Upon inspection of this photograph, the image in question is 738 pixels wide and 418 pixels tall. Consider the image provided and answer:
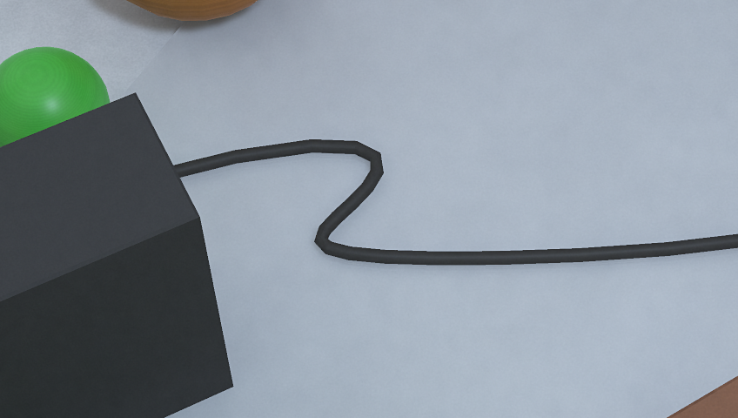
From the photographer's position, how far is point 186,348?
47.9 cm

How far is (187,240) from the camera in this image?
0.434 m

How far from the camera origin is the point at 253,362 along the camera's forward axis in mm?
517

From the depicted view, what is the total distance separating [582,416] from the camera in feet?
1.660

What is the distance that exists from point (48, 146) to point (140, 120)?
0.94 inches

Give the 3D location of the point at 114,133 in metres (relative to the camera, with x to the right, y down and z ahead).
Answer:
(-0.064, -0.019, 0.439)

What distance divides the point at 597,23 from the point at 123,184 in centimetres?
20.8

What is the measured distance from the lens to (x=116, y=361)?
467mm

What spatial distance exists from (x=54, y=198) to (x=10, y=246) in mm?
16

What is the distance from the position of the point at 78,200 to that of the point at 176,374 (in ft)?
0.257

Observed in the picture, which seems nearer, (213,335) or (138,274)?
(138,274)

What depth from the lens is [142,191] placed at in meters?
0.430

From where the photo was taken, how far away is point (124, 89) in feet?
1.868

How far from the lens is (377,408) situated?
1.667ft

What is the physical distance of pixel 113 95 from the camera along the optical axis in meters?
0.568

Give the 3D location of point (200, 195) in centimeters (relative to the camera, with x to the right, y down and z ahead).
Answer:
(-5.3, -0.4, 54.6)

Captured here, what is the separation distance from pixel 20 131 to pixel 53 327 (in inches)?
4.04

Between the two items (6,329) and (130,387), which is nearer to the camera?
(6,329)

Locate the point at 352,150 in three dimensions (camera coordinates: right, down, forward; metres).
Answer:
(-0.005, -0.019, 0.550)

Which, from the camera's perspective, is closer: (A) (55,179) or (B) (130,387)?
(A) (55,179)

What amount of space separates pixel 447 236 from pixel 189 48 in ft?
0.363
